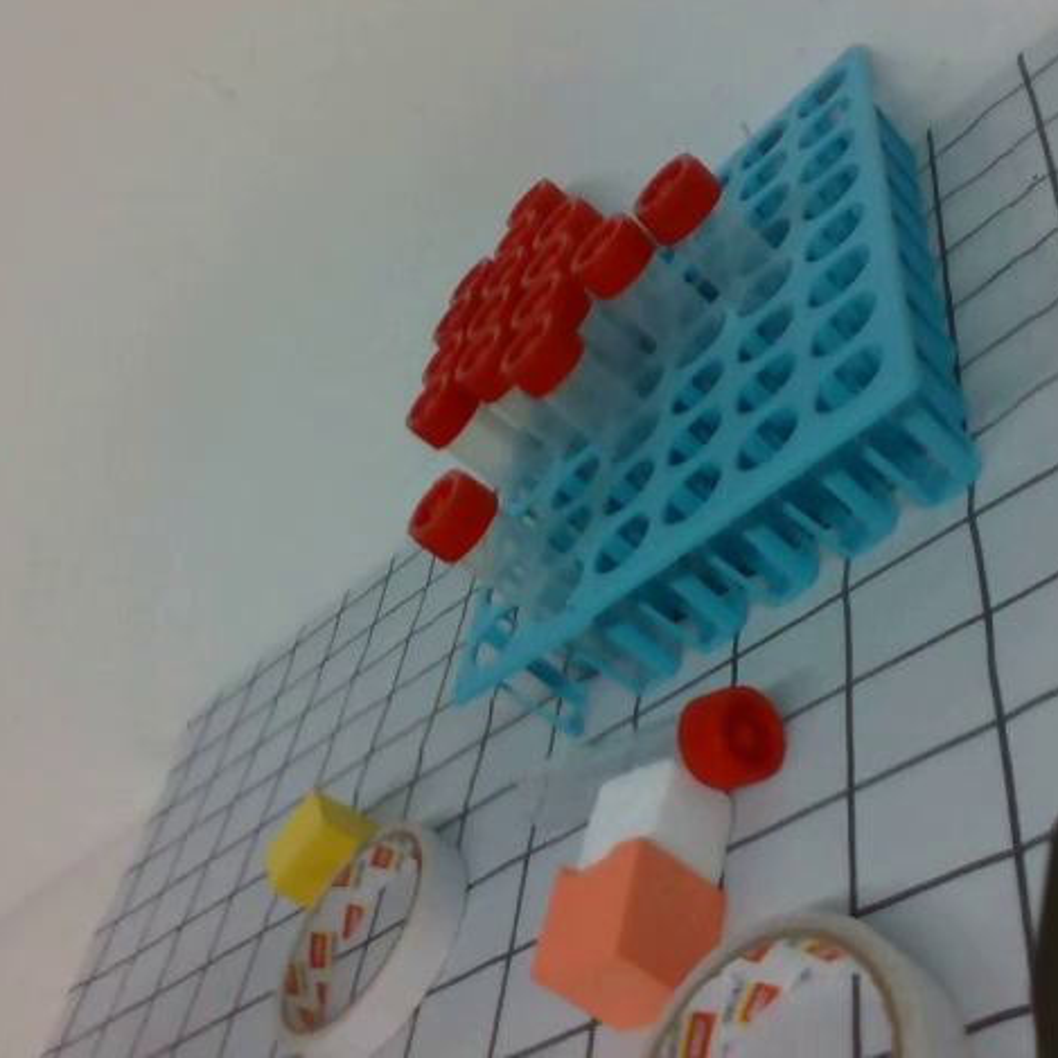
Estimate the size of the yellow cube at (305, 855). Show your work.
Real span: about 4.1 cm
Opposite edges: (278, 889), (346, 808)
Apparent span = sqrt((346 - 278)^2 + (889 - 808)^2) = 106 px
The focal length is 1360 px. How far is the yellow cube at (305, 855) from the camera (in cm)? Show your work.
Depth = focal length * real span / apparent span = 1360 * 4.1 / 106 = 52.6 cm
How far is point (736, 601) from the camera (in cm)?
44.9
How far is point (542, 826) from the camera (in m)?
0.479
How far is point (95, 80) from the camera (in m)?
0.611
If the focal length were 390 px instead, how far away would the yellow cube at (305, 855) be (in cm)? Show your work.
Depth = focal length * real span / apparent span = 390 * 4.1 / 106 = 15.1 cm
